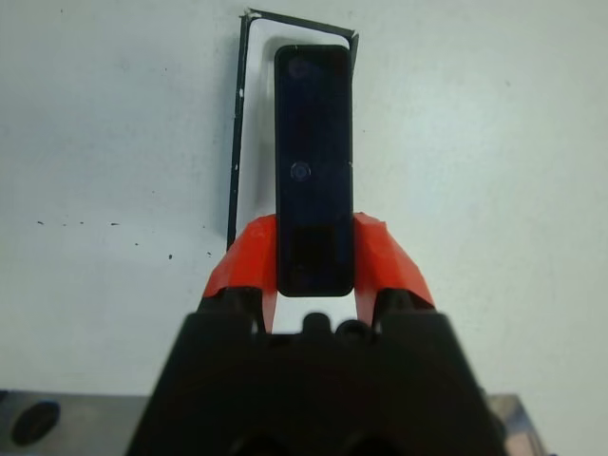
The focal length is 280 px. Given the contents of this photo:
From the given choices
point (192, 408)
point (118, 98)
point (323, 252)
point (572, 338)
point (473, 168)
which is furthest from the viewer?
point (572, 338)

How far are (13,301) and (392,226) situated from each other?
0.700 ft

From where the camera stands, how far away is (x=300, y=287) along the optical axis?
111mm

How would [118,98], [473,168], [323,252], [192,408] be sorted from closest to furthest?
[192,408], [323,252], [118,98], [473,168]

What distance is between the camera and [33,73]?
0.414 feet

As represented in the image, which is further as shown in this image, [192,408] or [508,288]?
[508,288]

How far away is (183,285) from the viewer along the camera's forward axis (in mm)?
159

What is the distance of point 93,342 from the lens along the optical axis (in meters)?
0.160

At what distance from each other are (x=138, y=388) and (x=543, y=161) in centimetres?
27.6

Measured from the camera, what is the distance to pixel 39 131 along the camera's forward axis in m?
0.132

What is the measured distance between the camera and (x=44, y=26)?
0.122m

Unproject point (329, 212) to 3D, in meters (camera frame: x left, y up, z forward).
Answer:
(-0.006, 0.013, 0.109)

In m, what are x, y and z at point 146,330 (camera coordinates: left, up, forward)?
(0.095, -0.048, 0.162)

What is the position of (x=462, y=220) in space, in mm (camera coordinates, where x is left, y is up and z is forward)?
(-88, 15, 168)

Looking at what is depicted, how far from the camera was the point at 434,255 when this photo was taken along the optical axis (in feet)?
0.561

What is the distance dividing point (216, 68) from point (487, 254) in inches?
7.21

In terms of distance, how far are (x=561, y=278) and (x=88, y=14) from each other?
302 mm

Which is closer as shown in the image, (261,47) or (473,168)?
(261,47)

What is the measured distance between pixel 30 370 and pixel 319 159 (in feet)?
0.670

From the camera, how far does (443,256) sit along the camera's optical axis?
6.75 inches

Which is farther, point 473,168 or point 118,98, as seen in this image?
point 473,168

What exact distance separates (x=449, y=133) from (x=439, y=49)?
41 millimetres

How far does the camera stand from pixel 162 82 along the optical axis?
0.134 m
